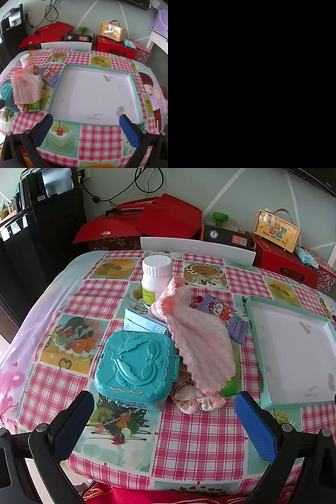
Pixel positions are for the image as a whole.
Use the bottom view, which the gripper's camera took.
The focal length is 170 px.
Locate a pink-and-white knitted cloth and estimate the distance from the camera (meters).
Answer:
(199,335), 0.225 meters

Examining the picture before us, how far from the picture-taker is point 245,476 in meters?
0.146

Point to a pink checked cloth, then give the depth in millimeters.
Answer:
[190,440], 188 millimeters

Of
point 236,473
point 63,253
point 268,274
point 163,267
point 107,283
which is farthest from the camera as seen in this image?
point 63,253

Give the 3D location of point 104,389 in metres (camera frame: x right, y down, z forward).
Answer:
(-0.062, 0.052, 0.149)

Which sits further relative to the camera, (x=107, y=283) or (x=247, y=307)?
(x=107, y=283)

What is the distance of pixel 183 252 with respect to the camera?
0.521m

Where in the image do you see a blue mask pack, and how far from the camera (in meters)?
(142, 322), 0.215 meters

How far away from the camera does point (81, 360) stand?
0.833ft

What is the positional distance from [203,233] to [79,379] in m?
0.539

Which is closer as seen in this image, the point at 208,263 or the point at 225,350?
the point at 225,350

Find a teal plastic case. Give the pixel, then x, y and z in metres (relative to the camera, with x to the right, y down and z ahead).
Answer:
(136,364), at (-0.031, 0.028, 0.163)

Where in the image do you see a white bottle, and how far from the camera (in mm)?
(156,278), 263 mm

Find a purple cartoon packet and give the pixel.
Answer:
[223,317]

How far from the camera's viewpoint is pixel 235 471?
0.503ft

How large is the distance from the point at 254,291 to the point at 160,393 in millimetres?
373

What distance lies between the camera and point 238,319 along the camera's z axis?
0.993 ft

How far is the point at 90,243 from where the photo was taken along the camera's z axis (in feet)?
2.124

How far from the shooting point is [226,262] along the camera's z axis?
0.458m

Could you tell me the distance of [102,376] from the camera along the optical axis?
15.6cm

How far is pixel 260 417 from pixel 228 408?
16.5 centimetres

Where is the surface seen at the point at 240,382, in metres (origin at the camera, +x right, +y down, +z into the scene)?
(0.118, 0.073, 0.241)

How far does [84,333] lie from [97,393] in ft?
0.398
